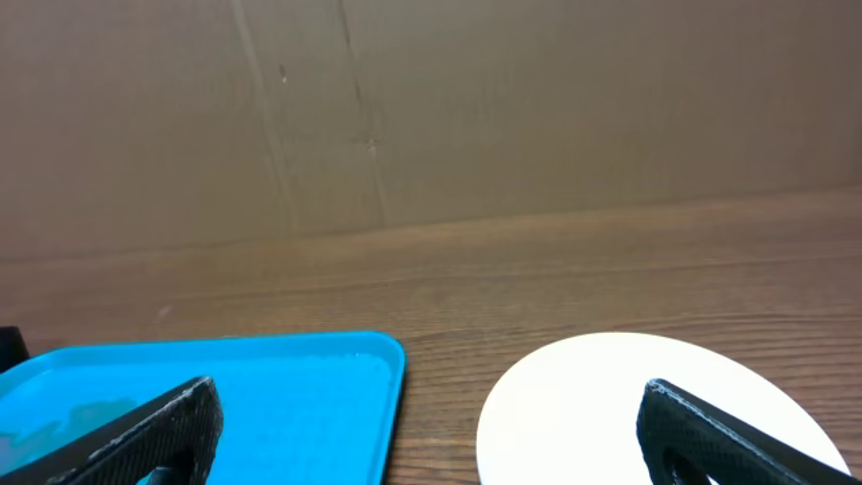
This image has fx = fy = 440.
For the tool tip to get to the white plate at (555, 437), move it 8 cm to the right, 16 cm down and 13 cm forward.
